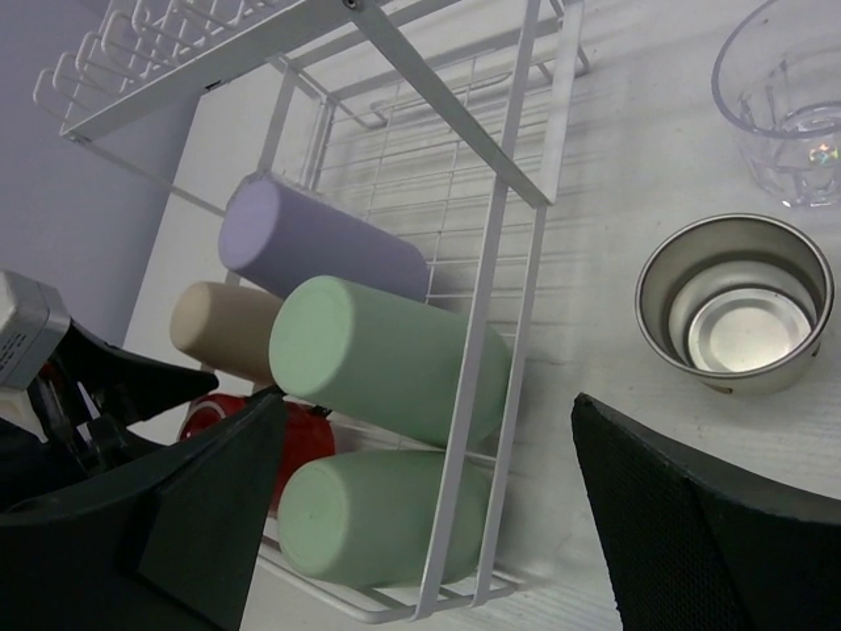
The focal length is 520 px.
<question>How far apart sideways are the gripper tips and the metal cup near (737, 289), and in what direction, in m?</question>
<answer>0.176 meters right</answer>
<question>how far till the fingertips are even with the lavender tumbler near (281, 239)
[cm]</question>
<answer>~14.3 centimeters</answer>
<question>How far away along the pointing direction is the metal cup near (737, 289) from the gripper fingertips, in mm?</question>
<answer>~120 millimeters</answer>
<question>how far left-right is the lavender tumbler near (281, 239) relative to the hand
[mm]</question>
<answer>84 millimeters left</answer>
